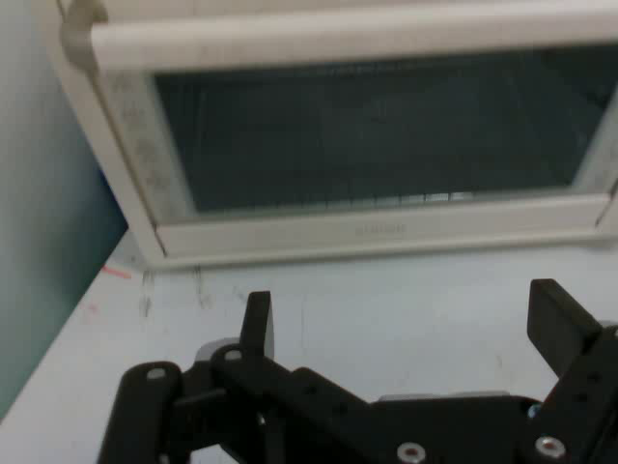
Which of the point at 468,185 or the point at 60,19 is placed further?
the point at 468,185

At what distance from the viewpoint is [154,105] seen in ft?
1.33

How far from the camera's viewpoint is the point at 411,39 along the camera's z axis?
13.66 inches

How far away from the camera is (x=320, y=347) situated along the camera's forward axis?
0.49m

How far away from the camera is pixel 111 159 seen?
0.43 metres

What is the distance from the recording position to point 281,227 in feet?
1.71

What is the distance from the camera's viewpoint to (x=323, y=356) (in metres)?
0.49

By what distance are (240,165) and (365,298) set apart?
0.539 ft

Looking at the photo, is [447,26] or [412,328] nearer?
[447,26]

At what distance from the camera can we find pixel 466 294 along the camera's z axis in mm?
519

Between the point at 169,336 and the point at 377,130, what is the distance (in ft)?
0.83

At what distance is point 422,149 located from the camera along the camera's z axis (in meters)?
0.47

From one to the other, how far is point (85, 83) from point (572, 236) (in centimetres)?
42.5

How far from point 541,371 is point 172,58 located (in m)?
0.36

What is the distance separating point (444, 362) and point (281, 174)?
0.20 metres

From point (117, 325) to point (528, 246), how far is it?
388 mm

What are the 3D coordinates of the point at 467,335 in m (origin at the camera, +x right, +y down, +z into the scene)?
(0.132, 0.088, 0.490)

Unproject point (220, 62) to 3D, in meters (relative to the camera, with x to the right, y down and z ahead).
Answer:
(-0.051, -0.097, 0.337)

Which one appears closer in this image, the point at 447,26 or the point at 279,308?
the point at 447,26

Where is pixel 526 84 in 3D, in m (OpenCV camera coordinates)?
(0.151, -0.102, 0.411)

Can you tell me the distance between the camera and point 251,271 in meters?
0.56
